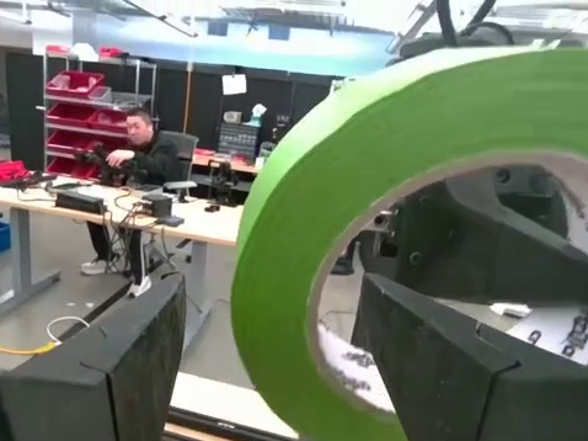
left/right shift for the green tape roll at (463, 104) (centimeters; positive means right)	+3
